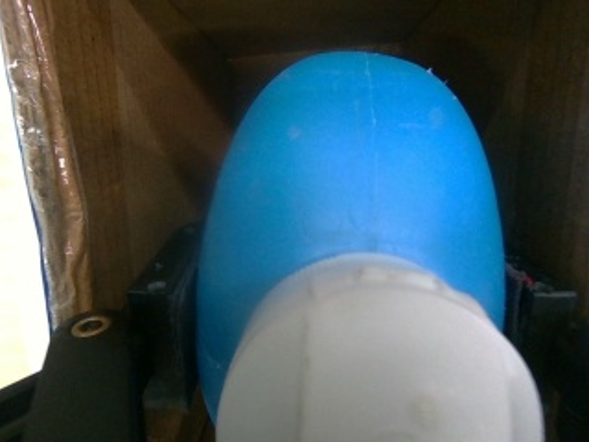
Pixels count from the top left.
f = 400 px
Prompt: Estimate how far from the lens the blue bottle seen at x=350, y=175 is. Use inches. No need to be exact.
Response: about 3in

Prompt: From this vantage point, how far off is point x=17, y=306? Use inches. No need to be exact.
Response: about 10in

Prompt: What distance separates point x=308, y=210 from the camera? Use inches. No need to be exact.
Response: about 3in

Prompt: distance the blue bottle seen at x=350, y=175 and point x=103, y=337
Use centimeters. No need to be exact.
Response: about 5cm

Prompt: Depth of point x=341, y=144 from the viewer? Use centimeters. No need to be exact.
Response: about 7cm

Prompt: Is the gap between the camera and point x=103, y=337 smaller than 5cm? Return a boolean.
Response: false

